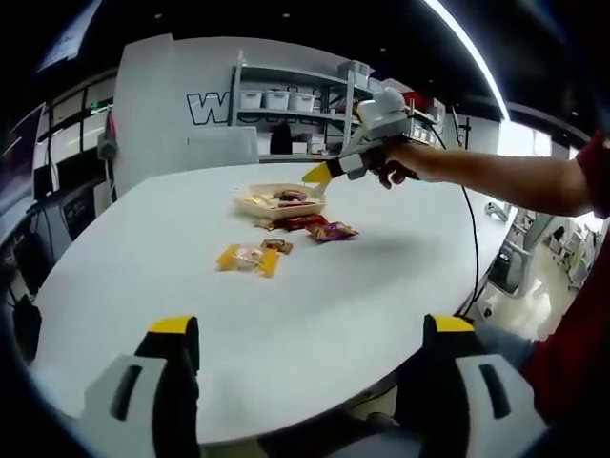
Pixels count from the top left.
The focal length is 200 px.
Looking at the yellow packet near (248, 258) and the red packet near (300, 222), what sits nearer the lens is the yellow packet.
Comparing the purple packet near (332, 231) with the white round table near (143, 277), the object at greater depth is the purple packet.
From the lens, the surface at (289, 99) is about 205.5 centimeters away.
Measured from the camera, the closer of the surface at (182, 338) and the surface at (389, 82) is the surface at (182, 338).
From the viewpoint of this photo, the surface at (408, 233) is 37.4 centimeters away.
